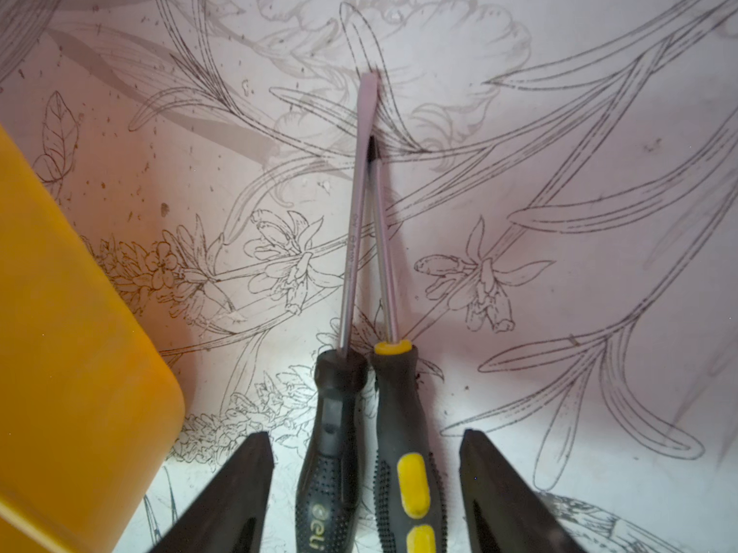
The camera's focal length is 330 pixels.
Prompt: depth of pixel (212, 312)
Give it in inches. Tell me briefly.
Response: In this image, the depth of pixel (212, 312) is roughly 6.3 in.

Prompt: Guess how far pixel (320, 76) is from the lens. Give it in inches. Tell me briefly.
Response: The distance between the lens and pixel (320, 76) is 5.1 in.

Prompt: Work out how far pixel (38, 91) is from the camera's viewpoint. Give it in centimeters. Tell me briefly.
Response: Seen from the camera, pixel (38, 91) lies at a depth of 17.7 cm.

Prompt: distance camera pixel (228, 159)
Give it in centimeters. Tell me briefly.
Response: The camera sees pixel (228, 159) at a depth of 14.7 cm.

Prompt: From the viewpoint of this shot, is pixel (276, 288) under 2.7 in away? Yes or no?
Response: no

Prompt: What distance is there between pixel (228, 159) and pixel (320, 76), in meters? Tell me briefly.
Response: Straight-line distance, pixel (228, 159) to pixel (320, 76): 0.054 m.

